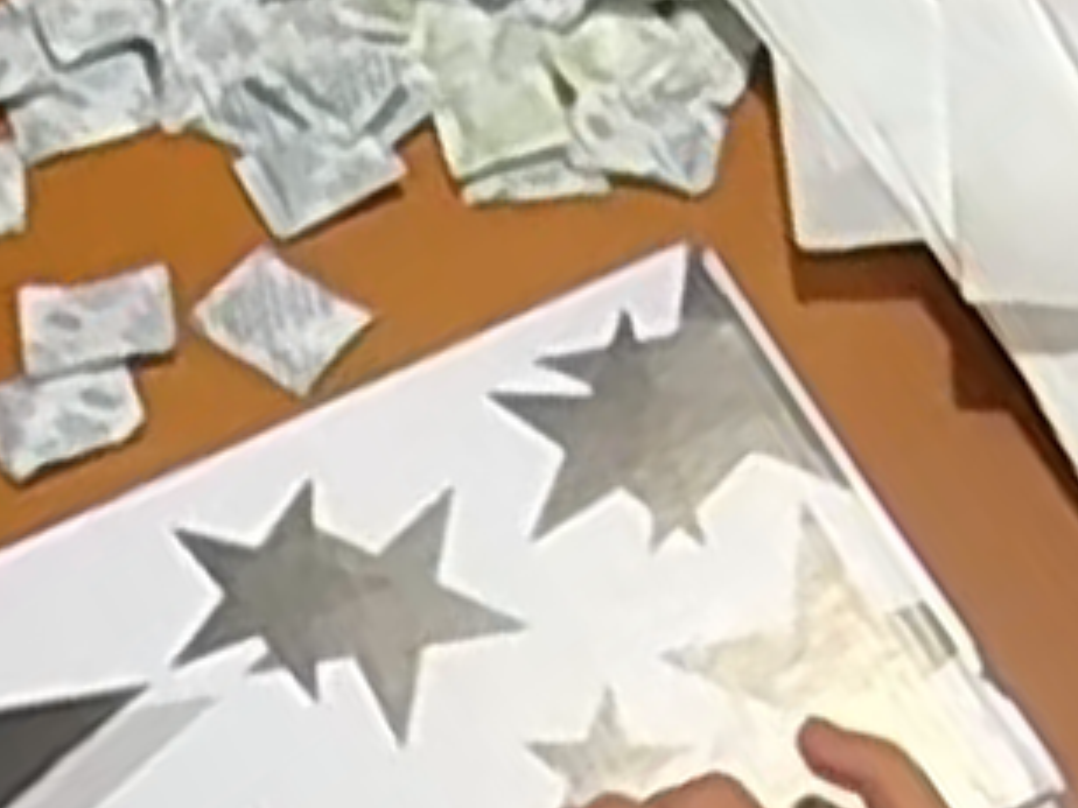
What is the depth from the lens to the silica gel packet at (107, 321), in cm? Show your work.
Opposite edges: (17, 335), (175, 308)
Real span across the view ≈ 4.2 cm
Span in the image = √((175 - 17)² + (335 - 308)²) = 160 px
Focal length ≈ 2530 px
Distance = focal length × real span / span in the image = 2530 × 4.2 / 160 = 66.4 cm
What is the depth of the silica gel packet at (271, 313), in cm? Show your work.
Opposite edges: (215, 283), (337, 361)
Real span across the view ≈ 3.8 cm
Span in the image = √((337 - 215)² + (361 - 283)²) = 145 px
Distance = focal length × real span / span in the image = 2530 × 3.8 / 145 = 66.3 cm
